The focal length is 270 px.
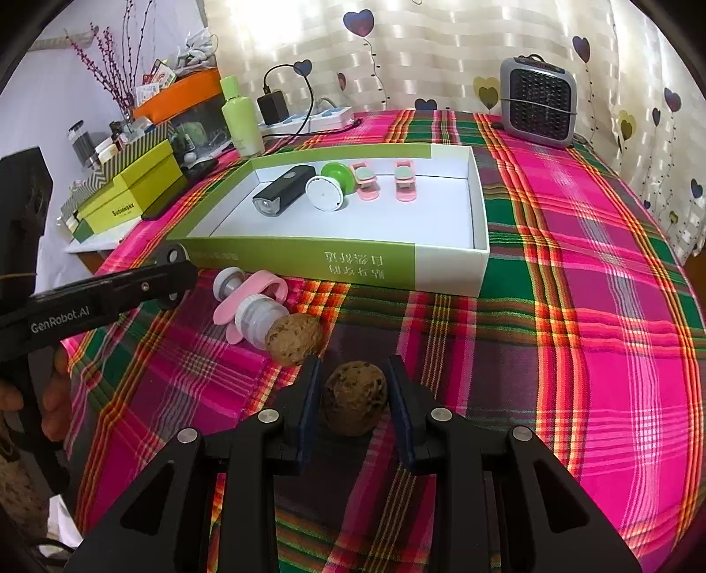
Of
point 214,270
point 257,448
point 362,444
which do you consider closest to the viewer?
point 257,448

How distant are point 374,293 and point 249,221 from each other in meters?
0.154

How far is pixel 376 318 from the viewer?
0.147 metres

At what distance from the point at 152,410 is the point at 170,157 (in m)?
0.515

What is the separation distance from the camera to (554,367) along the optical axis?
0.105m

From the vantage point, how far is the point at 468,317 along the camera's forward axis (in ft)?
0.444

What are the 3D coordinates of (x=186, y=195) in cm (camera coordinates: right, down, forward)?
(-26.0, -15.9, 35.1)

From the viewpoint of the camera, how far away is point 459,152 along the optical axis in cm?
20.4

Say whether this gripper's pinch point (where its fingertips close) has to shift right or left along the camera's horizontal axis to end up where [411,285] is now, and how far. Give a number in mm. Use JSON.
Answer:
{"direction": "right", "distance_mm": 33}

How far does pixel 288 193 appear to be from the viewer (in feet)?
0.759

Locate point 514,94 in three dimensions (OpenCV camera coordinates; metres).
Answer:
(0.225, -0.278, 0.245)

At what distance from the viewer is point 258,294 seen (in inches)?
5.68

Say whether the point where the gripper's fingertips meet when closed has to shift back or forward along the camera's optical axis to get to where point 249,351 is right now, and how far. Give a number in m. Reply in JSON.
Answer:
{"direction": "forward", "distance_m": 0.019}

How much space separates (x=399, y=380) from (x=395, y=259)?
6.5 cm

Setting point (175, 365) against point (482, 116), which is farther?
point (482, 116)

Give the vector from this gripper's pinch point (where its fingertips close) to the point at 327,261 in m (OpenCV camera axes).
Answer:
(-0.015, -0.056, 0.026)

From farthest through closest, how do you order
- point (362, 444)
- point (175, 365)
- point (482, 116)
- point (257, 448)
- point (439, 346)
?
point (482, 116)
point (175, 365)
point (439, 346)
point (362, 444)
point (257, 448)

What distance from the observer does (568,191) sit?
196 millimetres

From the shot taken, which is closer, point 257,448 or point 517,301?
point 257,448

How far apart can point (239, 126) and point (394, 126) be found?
0.246 meters

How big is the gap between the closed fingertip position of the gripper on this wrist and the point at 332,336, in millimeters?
24

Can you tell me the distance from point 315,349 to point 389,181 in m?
0.179

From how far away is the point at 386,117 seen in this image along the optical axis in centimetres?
41.1

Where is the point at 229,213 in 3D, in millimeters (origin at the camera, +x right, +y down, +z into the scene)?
(-129, -88, 259)

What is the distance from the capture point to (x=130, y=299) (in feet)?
0.345

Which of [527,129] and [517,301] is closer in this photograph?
[517,301]

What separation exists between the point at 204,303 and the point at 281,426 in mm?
144
